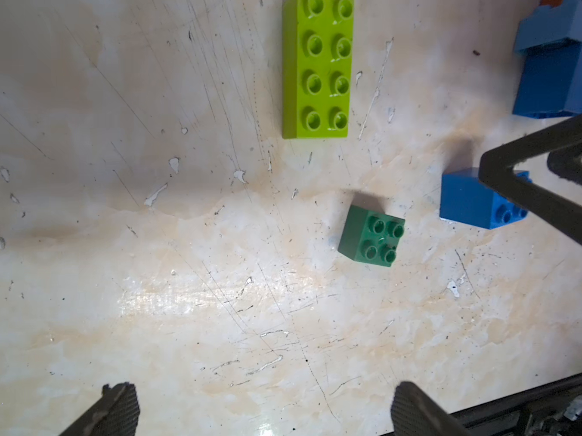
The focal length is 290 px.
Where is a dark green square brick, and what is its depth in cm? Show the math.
Pixel: (374, 231)
Endpoints: (343, 229), (397, 245)
Span in pixels = √((397 − 343)² + (245 − 229)²) = 56 px
Real span ≈ 3.6 cm
Depth = focal length × real span / span in pixels = 290 × 3.6 / 56 = 18.6 cm
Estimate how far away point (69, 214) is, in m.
0.143
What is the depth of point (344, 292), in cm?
21.2
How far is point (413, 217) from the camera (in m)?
0.216
